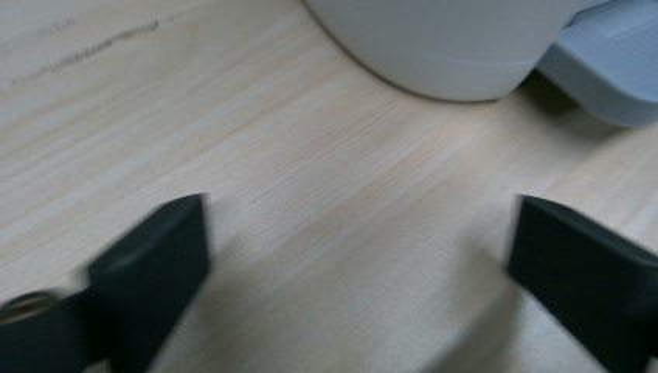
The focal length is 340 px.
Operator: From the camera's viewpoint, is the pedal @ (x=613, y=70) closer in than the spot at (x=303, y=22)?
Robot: yes
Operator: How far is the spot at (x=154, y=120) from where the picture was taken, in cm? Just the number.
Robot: 12.6
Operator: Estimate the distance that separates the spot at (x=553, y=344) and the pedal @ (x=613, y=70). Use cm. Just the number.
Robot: 8.0
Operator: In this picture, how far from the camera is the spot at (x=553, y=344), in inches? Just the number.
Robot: 3.5
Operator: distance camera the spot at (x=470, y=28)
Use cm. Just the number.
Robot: 9.8
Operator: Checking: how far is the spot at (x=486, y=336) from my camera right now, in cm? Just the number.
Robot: 9.0
